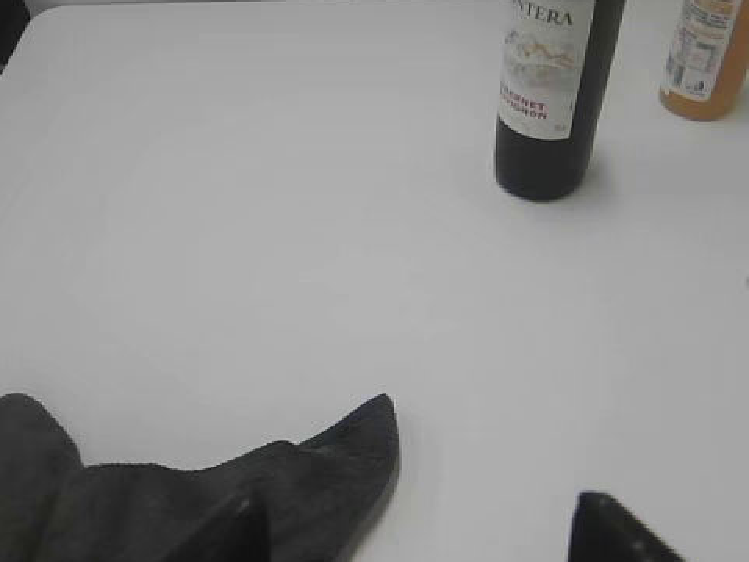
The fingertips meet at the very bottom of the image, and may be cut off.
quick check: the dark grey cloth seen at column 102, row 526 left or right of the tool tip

left

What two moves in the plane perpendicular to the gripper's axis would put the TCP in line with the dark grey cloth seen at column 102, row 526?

left by 119 millimeters and down by 96 millimeters

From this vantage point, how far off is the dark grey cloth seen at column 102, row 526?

297 millimeters

